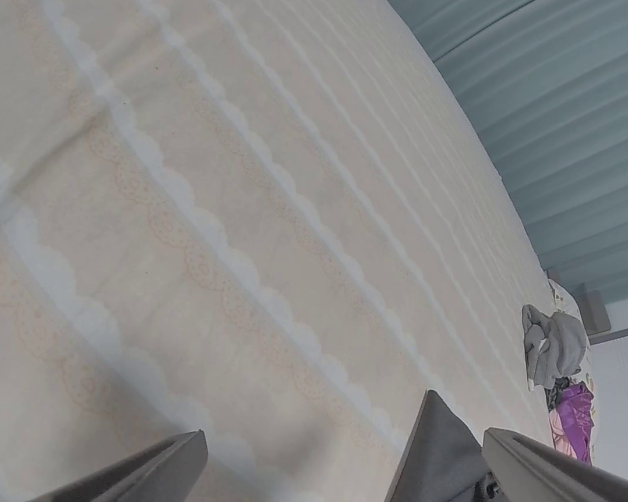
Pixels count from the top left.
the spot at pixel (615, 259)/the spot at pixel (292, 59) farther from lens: the spot at pixel (615, 259)
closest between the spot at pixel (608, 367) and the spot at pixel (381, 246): the spot at pixel (381, 246)
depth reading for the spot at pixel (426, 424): 8.2 inches
